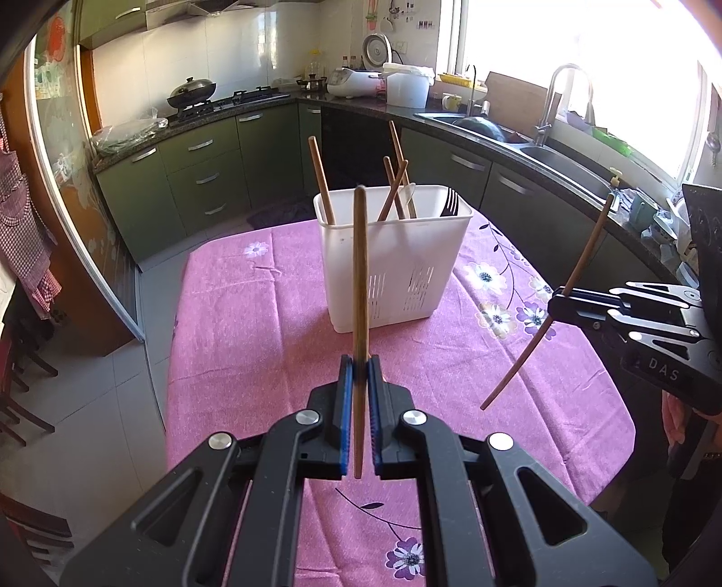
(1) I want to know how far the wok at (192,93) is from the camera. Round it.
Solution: 105 centimetres
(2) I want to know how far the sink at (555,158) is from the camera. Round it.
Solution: 80 centimetres
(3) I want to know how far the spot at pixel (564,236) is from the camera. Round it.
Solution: 60 centimetres
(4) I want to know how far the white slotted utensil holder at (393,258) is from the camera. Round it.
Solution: 25 centimetres
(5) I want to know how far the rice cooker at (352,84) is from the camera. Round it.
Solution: 112 centimetres
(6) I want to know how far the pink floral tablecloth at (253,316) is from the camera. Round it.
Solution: 35 centimetres
